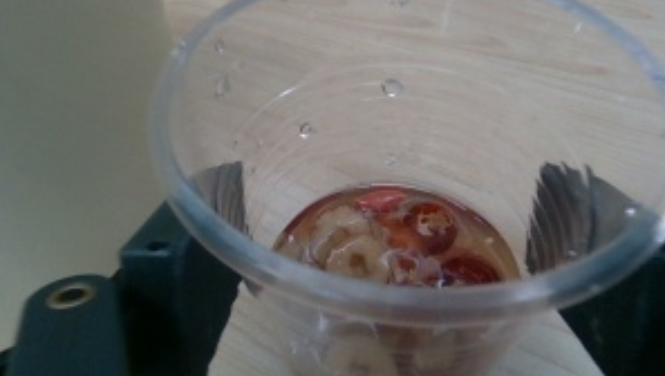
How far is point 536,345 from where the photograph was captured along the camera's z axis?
5.39 inches

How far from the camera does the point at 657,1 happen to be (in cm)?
24.9

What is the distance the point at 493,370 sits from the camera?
0.433 feet

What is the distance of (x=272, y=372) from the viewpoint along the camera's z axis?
5.36 inches

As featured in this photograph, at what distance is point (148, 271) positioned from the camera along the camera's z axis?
0.070 meters

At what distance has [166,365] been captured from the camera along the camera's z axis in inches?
2.96

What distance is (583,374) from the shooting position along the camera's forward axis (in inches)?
5.13

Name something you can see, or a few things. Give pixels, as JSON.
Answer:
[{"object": "small clear cup", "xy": [424, 186]}]
